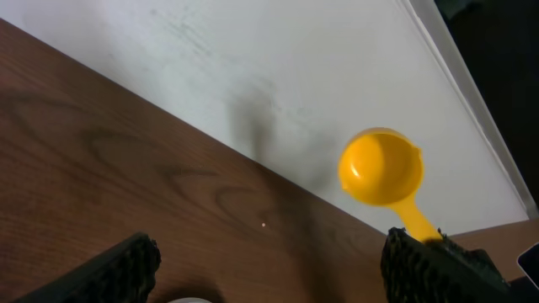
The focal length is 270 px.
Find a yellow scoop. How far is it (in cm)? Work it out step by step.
Location: (381, 165)
Endpoints: (384, 206), (419, 153)
Size in pixels = √((419 − 384)² + (206 − 153)²) = 64 px
True size ≈ 5.1 cm
Distance from the camera = focal length × true size / size in pixels = 270 × 5.1 / 64 = 21.5 cm
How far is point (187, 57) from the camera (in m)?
0.365
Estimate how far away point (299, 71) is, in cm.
38.0
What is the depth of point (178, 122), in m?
0.456
